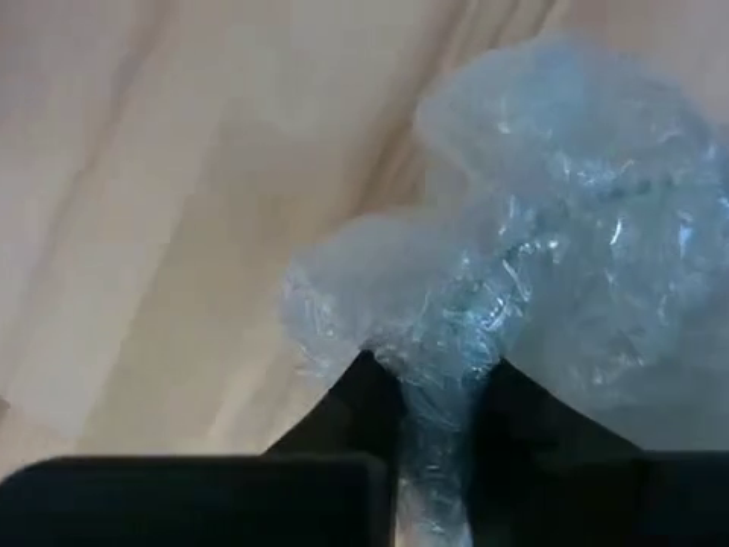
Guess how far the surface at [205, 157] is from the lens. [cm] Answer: about 17.3 cm
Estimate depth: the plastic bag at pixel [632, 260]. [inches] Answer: about 4.4 in
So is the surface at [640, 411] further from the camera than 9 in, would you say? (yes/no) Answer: no
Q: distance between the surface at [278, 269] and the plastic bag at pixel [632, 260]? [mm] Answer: about 116 mm
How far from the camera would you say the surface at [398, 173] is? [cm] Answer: about 16.9 cm
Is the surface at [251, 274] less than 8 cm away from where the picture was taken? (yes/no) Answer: no
